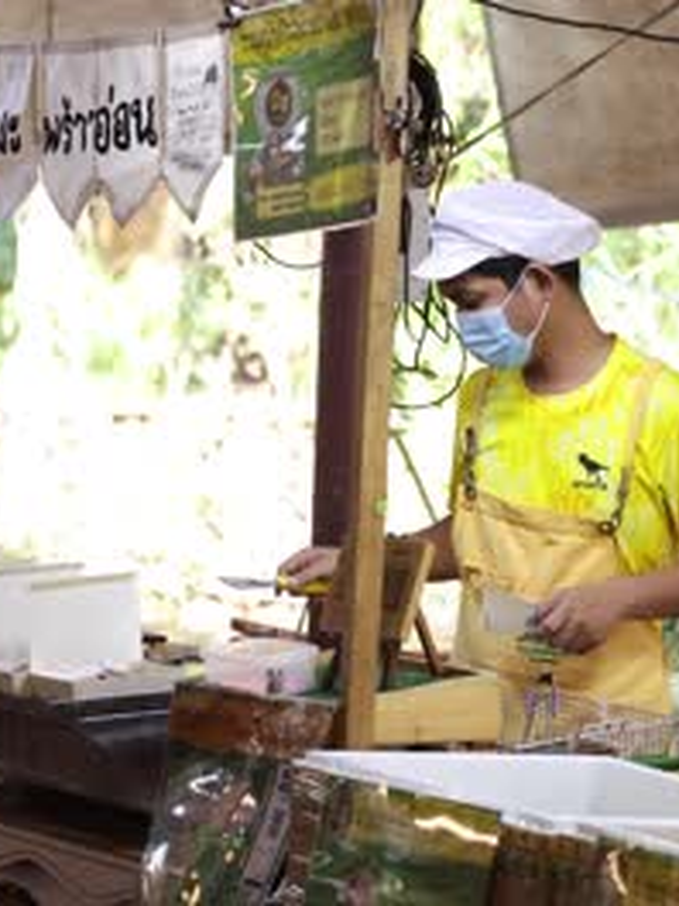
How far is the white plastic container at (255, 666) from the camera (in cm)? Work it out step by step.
Edges: (203, 661), (317, 667)
Physical size: about 18.8 cm
Size in the image = sqrt((317 - 203)^2 + (667 - 661)^2) = 114 px
Focal length: about 2360 px
Distance = focal length * physical size / size in the image = 2360 * 18.8 / 114 = 389.2 cm
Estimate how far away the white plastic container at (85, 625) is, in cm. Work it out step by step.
Edges: (27, 628), (141, 628)
Physical size: about 20.1 cm
Size in the image = 141 - 27 = 114 px
Distance = focal length * physical size / size in the image = 2360 * 20.1 / 114 = 416.1 cm
